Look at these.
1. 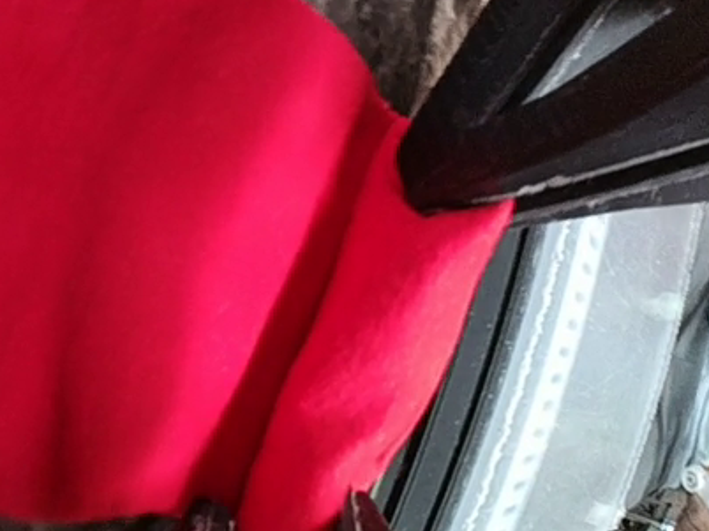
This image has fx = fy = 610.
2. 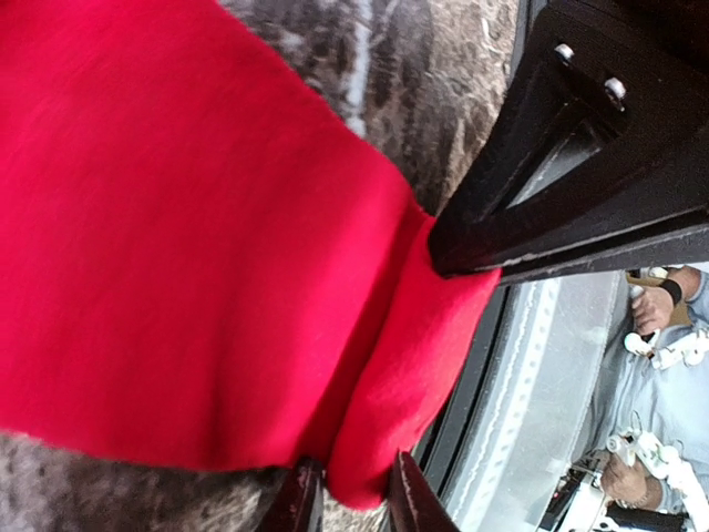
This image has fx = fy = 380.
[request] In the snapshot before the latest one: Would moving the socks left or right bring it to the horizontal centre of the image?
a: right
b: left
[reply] a
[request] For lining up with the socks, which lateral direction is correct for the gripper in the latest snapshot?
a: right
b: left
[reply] b
